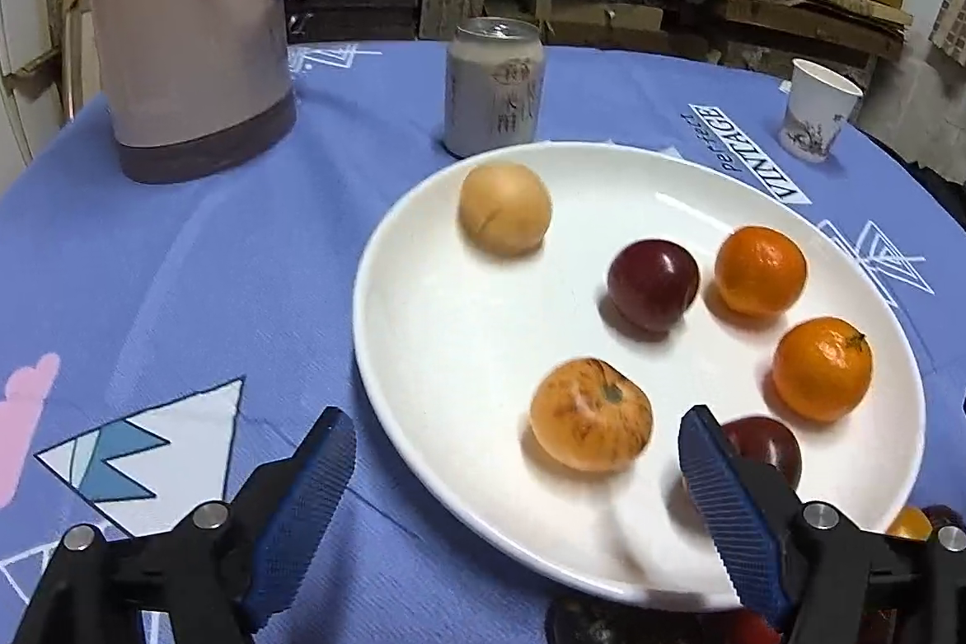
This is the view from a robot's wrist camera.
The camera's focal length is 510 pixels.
> Would the paper cup sit on the left once the photo is rotated through 180 degrees?
[A] yes [B] no
A
> In image terms, which way, right or left, should the gripper shift to go from the paper cup over to the speckled orange fruit at pixel (591, 416)?
[A] right [B] left
B
> If the blue cloth at pixel (146, 296) slid sideways at a constant speed, which way, left or right, would get it out of the photo later?
[A] right [B] left
A
> In this photo, which edge of the dark plum faces toward the tan round fruit at pixel (504, 209): left or right?
[A] left [B] right
A
> Is the blue cloth at pixel (146, 296)'s pixel x-coordinate greater than half the image width?
[A] yes [B] no
B
